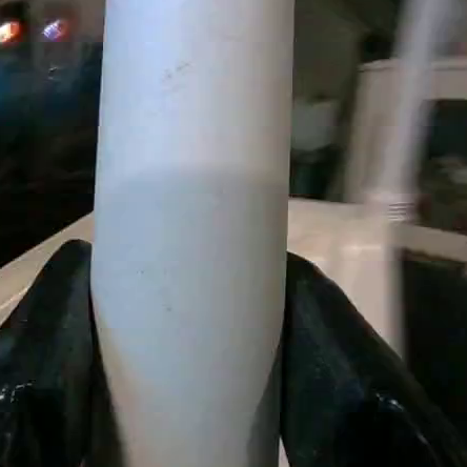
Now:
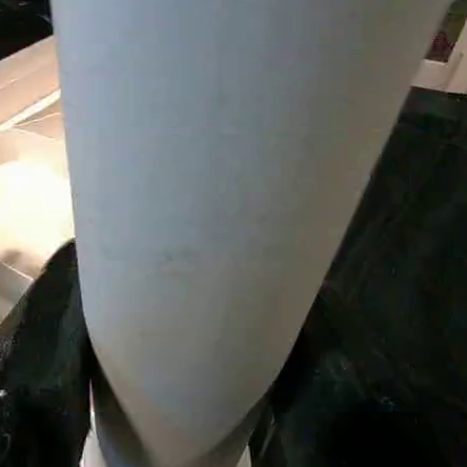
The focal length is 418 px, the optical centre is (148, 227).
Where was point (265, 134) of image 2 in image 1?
out of view
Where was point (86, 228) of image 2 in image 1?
moved
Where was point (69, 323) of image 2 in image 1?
on the gripper
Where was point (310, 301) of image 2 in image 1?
on the gripper
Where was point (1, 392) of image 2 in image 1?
on the gripper
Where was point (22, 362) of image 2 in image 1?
on the gripper
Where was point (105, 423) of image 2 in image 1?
on the gripper
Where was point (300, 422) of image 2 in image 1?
on the gripper
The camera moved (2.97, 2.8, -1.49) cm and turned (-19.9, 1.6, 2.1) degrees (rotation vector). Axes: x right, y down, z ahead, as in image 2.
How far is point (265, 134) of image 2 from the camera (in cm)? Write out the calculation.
Match in image 1: out of view, so can't triangulate
Depth ≈ 4.3 cm
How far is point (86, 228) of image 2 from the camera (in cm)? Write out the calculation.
Match in image 1: it moved, so can't triangulate
Depth ≈ 6.0 cm
